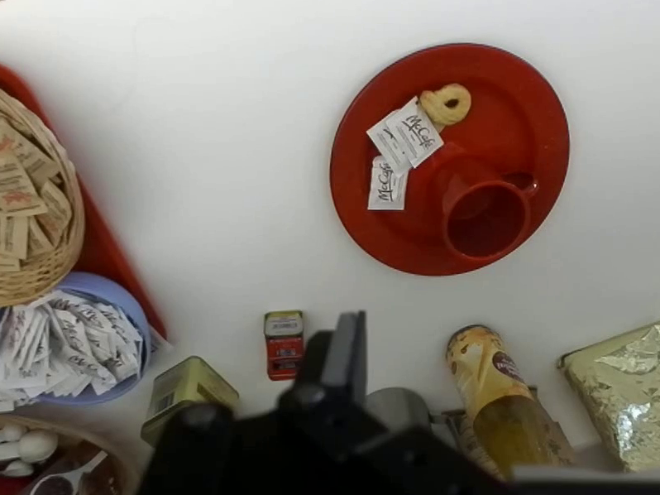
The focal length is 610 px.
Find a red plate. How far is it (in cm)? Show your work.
Pixel: (373, 237)
Opposite edges: (362, 247), (537, 72)
Apparent size = √((537 − 362)² + (247 − 72)²) = 247 px
Actual size ≈ 26.4 cm
Depth = focal length × actual size / apparent size = 610 × 26.4 / 247 = 65.2 cm
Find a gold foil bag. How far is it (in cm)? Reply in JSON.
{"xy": [629, 376], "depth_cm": 80.0}
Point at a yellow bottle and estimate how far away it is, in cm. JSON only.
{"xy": [492, 376], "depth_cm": 72.0}
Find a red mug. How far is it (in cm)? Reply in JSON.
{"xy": [485, 218], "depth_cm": 65.8}
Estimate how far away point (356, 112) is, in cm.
61.5
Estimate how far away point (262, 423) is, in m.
0.117
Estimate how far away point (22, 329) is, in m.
0.625
